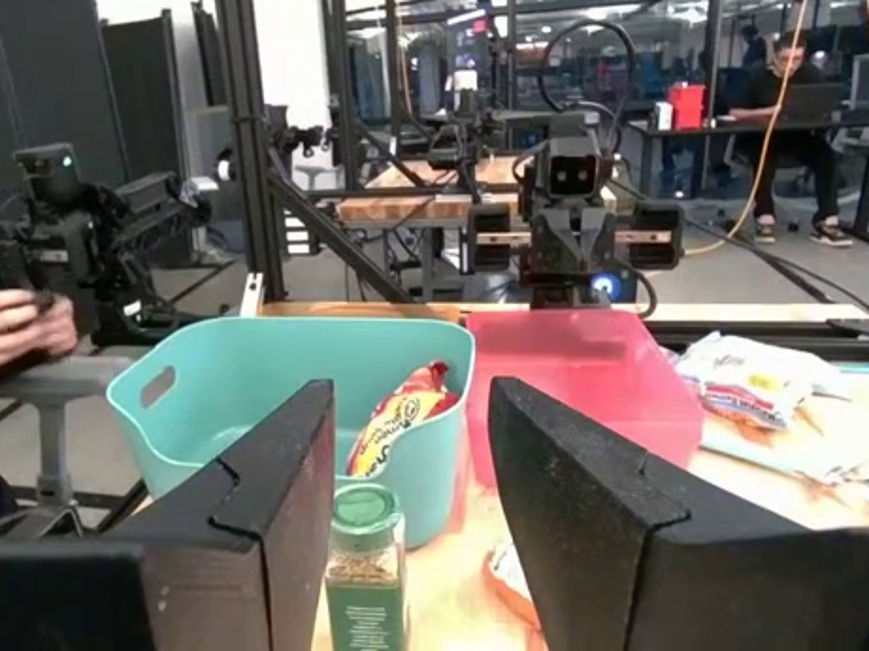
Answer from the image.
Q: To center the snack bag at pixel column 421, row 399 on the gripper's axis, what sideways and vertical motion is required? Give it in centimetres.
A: 3.1 centimetres right; 17.2 centimetres down.
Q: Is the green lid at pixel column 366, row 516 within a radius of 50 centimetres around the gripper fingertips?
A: Yes.
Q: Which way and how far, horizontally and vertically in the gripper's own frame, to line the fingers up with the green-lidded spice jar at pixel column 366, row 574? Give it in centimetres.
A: 1.0 centimetres left; 19.0 centimetres down.
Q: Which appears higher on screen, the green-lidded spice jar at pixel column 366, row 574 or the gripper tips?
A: The gripper tips.
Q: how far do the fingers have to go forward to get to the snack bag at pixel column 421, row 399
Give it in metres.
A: About 0.316 metres.
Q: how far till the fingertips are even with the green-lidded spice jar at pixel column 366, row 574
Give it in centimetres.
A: About 15.8 centimetres.
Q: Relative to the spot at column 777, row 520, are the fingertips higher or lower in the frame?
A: Higher.
